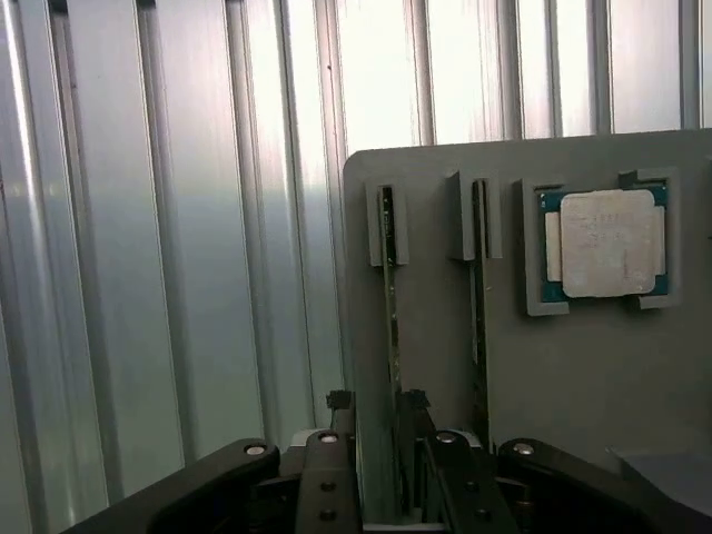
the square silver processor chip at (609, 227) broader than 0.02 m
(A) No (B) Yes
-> B
